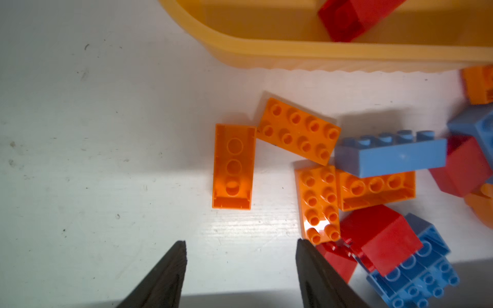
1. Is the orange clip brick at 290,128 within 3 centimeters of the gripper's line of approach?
nope
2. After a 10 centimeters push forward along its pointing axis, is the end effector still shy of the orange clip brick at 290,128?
nope
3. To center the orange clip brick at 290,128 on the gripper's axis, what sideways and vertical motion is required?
right: 3.9 centimeters / up: 4.1 centimeters
